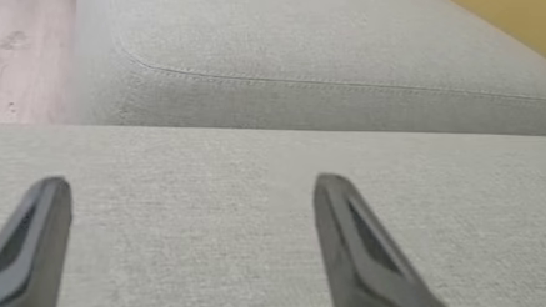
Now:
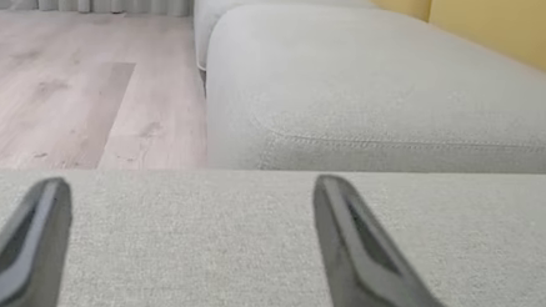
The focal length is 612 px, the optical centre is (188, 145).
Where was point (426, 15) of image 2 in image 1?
out of view
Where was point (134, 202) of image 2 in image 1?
out of view
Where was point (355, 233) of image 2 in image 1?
on the gripper
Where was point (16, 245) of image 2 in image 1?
on the gripper
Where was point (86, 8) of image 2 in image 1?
out of view
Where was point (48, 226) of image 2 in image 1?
on the gripper
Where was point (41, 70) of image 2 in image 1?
out of view
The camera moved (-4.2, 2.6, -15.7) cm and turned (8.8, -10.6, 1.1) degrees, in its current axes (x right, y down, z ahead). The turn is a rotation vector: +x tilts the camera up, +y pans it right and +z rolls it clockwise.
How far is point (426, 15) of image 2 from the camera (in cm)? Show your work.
Match in image 1: out of view, so can't triangulate
Estimated depth ≈ 171.9 cm
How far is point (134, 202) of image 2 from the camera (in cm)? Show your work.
Match in image 1: out of view, so can't triangulate
Estimated depth ≈ 42.9 cm
